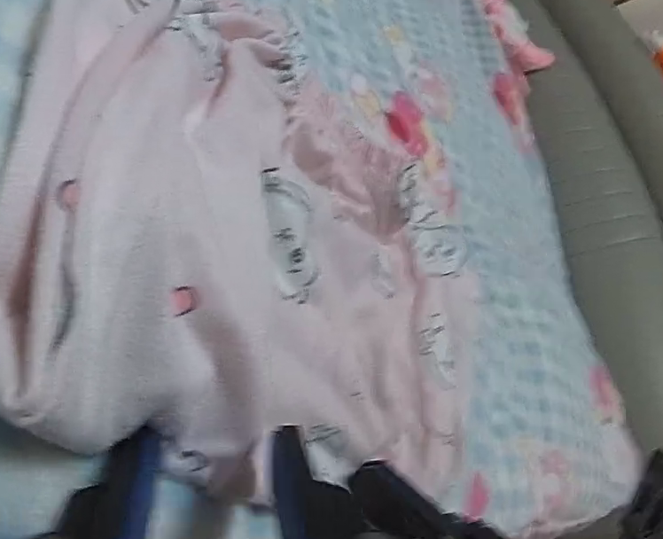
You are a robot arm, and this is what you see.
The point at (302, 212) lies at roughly 7.1 in from the camera.
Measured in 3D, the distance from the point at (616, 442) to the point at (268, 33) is 28.7 in.
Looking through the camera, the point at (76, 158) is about 3.9 in away.
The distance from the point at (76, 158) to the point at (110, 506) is 2.7 in.
